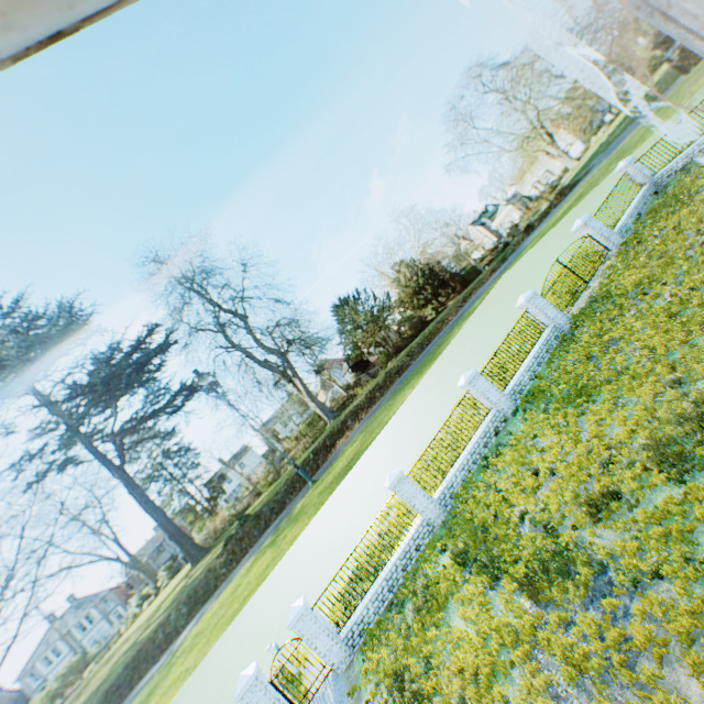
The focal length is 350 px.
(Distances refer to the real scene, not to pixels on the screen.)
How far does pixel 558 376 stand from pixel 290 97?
195ft

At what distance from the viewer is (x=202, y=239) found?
60844 mm

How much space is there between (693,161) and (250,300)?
197 feet

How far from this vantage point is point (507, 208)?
57750 mm

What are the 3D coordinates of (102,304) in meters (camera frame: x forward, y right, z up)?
(57.25, -40.52, 7.78)

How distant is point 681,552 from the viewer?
528 cm

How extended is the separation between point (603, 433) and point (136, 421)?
2699 inches

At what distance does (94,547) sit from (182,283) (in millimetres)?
44409

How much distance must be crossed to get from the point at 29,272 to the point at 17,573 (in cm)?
4340

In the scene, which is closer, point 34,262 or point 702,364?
point 702,364

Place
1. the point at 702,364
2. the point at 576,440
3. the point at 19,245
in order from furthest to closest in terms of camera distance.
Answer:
1. the point at 19,245
2. the point at 576,440
3. the point at 702,364

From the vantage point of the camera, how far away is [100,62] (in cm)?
4638

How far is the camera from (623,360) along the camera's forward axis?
971 centimetres

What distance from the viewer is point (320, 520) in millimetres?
39125

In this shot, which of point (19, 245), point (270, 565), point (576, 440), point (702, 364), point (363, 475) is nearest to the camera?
point (702, 364)

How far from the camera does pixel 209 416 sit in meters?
65.2

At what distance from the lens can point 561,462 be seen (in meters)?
9.60

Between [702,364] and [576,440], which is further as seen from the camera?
[576,440]

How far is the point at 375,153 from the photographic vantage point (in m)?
58.4

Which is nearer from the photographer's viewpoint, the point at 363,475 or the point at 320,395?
the point at 363,475

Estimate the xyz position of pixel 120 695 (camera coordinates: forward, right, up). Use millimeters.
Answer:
(50375, -33137, -49194)

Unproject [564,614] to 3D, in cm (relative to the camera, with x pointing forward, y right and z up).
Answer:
(627, 379, -467)

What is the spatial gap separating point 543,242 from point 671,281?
3854cm
